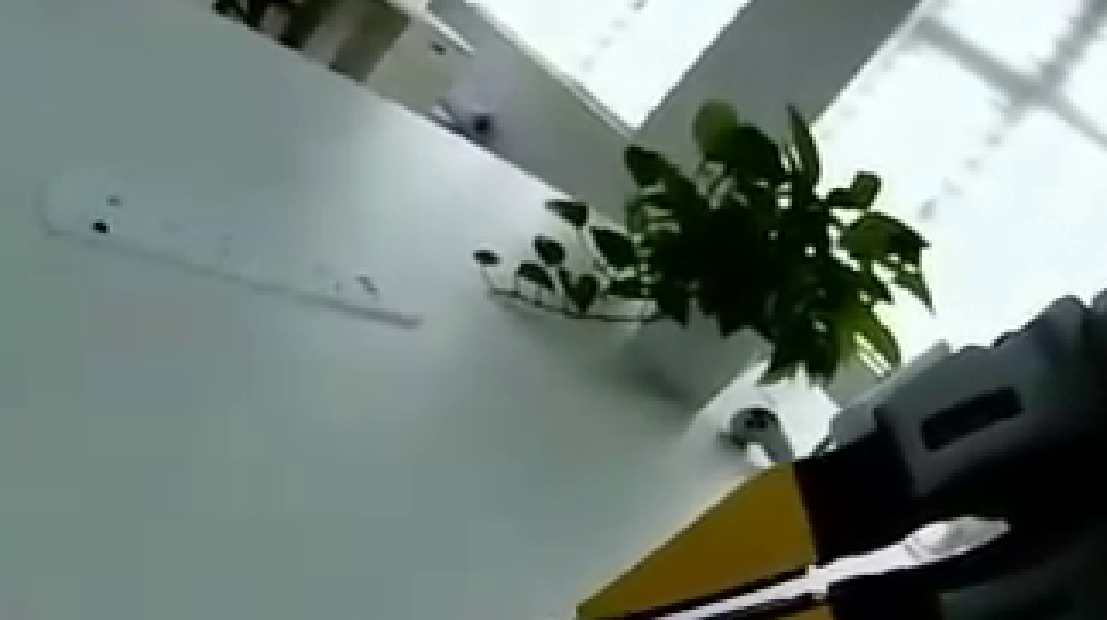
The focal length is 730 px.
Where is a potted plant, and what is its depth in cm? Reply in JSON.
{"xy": [738, 262], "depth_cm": 78.5}
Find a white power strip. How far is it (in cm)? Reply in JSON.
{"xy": [97, 210], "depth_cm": 35.2}
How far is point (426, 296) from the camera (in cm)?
59.6
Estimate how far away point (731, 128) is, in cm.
81.3
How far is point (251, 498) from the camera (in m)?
0.288
